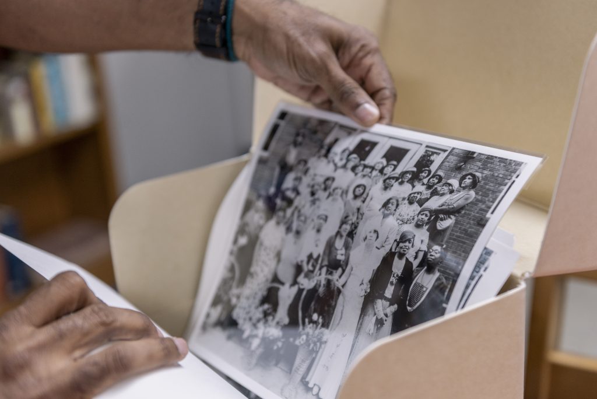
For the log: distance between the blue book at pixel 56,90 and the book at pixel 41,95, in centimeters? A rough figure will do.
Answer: Somewhere around 5 centimeters.
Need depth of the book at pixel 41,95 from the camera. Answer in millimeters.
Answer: It's about 2242 millimeters away.
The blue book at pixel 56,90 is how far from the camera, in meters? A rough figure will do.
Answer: Depth: 2.28 meters.
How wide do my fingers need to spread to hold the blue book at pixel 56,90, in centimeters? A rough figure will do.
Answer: 4 centimeters wide.
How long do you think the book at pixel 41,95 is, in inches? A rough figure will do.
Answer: About 8 inches.
